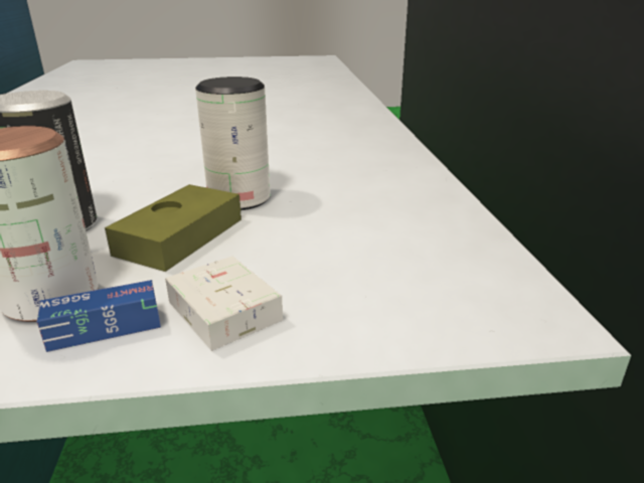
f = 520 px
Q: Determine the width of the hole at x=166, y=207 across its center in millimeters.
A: 27 mm.
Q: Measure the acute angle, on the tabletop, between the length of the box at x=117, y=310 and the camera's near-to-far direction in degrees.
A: 69 deg.
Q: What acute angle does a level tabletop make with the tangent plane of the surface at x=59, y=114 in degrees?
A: 90 deg.
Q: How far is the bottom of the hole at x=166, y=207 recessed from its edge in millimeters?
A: 6 mm.
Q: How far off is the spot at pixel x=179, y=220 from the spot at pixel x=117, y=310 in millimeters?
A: 123 mm.
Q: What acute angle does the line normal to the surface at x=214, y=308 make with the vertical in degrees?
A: 0 deg.
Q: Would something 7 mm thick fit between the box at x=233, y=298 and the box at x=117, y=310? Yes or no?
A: Yes.
